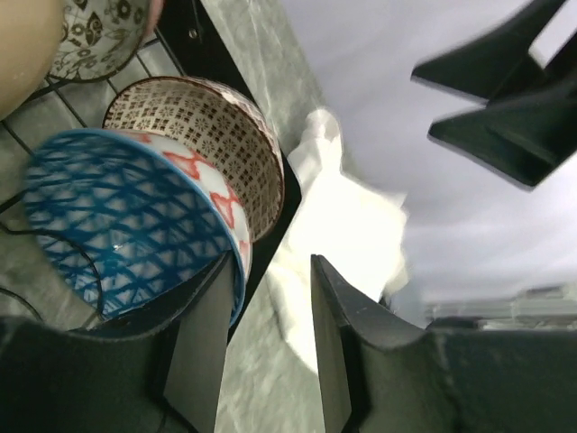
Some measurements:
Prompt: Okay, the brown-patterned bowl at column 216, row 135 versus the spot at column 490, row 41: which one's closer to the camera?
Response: the brown-patterned bowl at column 216, row 135

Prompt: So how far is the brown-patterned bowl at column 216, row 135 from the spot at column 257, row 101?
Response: about 23 cm

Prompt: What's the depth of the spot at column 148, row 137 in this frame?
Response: about 14 cm

